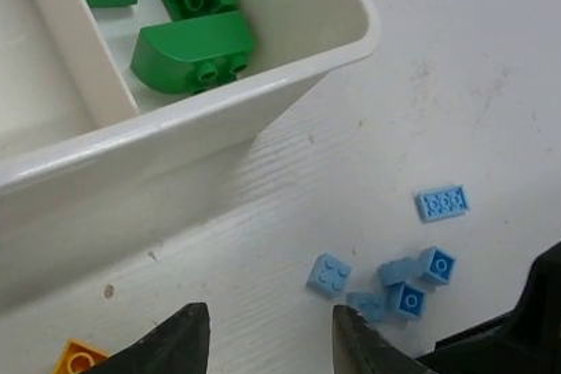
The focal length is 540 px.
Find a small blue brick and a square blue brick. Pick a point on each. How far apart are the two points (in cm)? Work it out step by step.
Small blue brick: pixel (443, 202), depth ≈ 30.8 cm
Square blue brick: pixel (407, 299), depth ≈ 28.2 cm
Difference in the image plane ≈ 5.9 cm
Depth difference = 30.8 − 28.2 = 2.6 cm
Distance = √(difference in the image plane² + depth difference²) = √(5.9² + 2.6²) = 6.4 cm
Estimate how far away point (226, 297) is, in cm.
25.2
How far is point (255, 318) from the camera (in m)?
0.256
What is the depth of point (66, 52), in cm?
23.0
